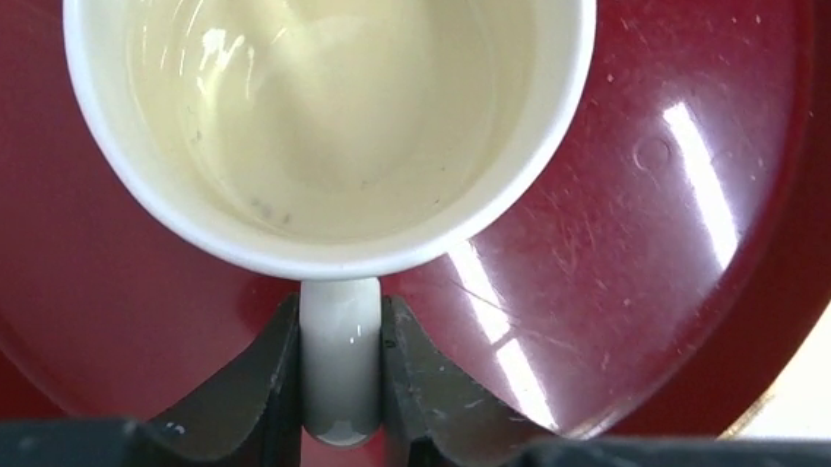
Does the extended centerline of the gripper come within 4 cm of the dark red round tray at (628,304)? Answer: no
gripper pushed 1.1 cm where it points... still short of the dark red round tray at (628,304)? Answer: yes
